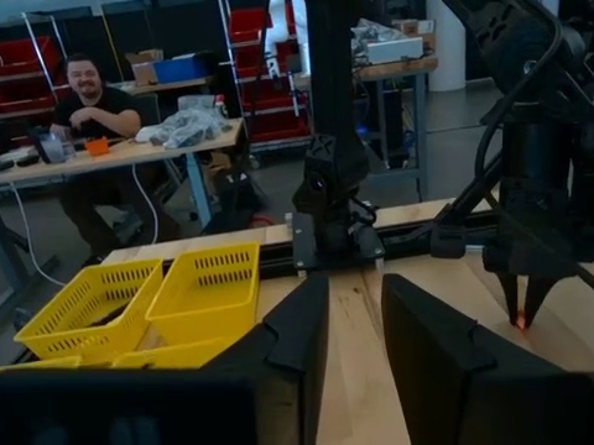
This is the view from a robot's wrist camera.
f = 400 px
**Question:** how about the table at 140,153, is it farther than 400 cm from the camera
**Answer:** no

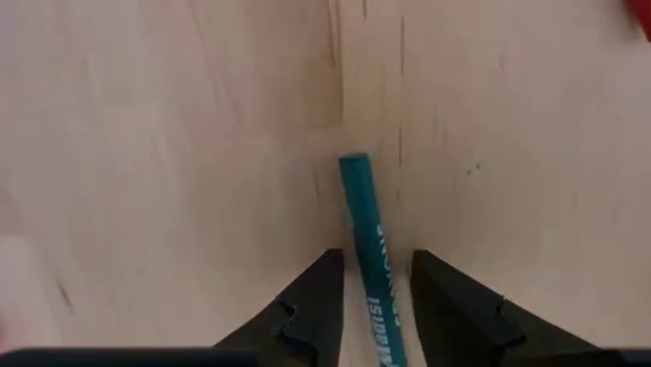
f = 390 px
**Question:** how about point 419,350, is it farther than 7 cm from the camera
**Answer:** yes

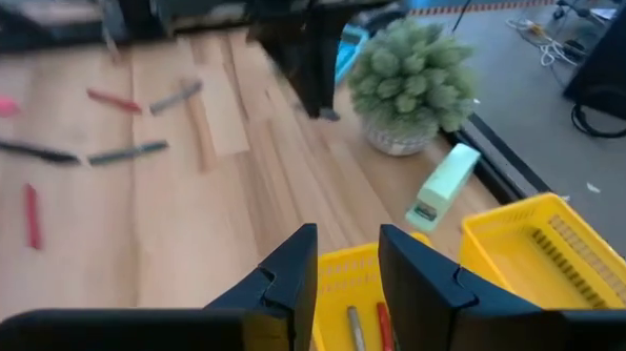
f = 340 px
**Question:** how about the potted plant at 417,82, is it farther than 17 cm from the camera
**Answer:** yes

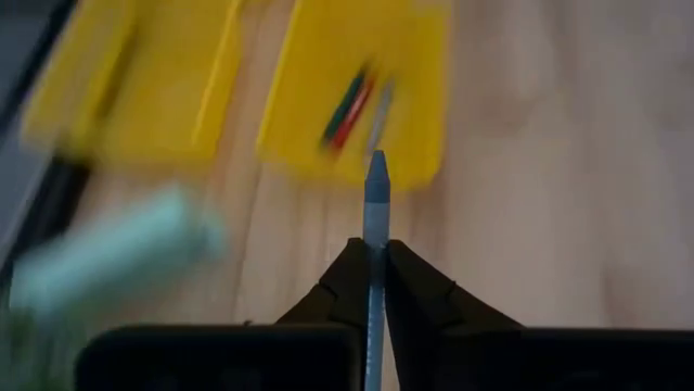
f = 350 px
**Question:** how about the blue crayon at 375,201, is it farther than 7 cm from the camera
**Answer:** yes

